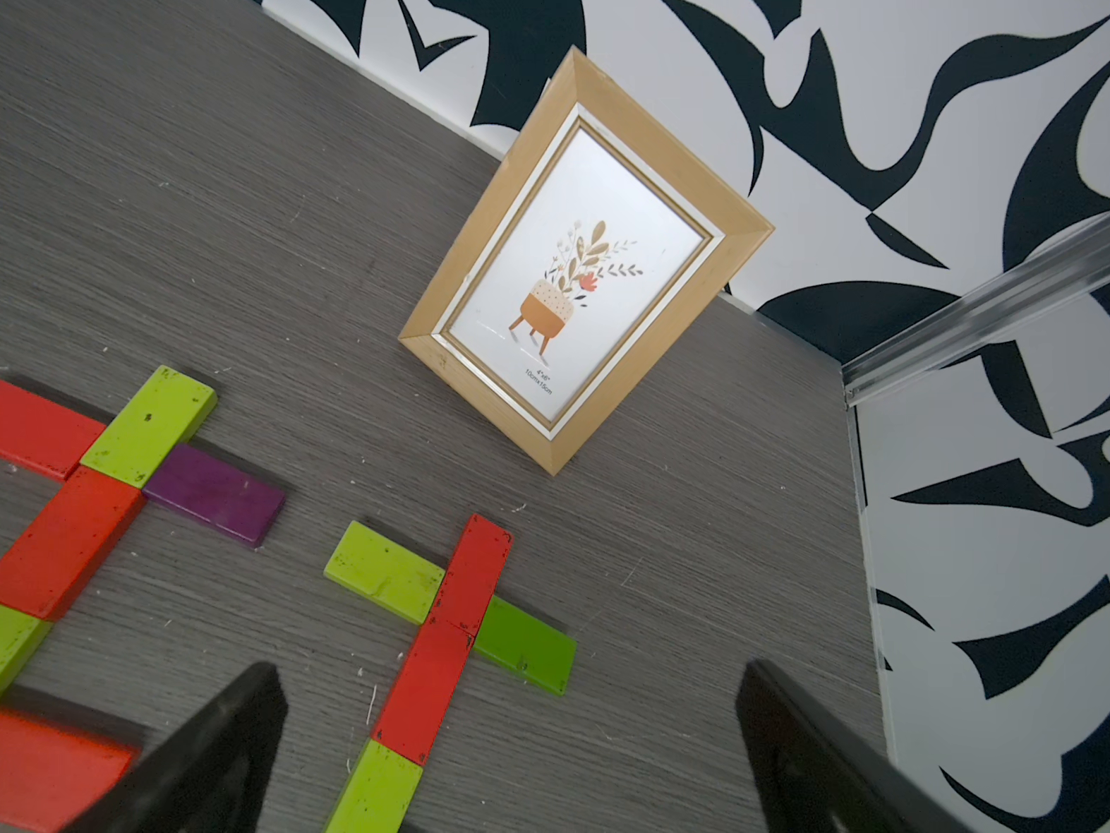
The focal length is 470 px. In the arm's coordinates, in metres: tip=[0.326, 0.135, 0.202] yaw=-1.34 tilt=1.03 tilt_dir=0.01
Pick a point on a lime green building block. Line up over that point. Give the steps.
Lime green building block: at (372, 566)
Spot straight below the gripper: (404, 700)
Offset right in the image ≈ -0.025 m
Offset up in the image ≈ 0.058 m
Image right, in the arm's axes = (cos(yaw), sin(yaw)) = (cos(-1.34), sin(-1.34)) = (0.229, -0.973)
Image up, in the arm's axes = (-sin(yaw), cos(yaw)) = (0.973, 0.229)
Move = offset right × image right + offset up × image up = -0.025 × (0.229, -0.973) + 0.058 × (0.973, 0.229) = (0.051, 0.038) m
New position = tip + move = (0.326, 0.135) + (0.051, 0.038) = (0.377, 0.173) m
Distance to move = √(0.051² + 0.038²) = 0.064 m
Lined up before the move (within 0.02 m)? 0.064 ≥ 0.02, so no
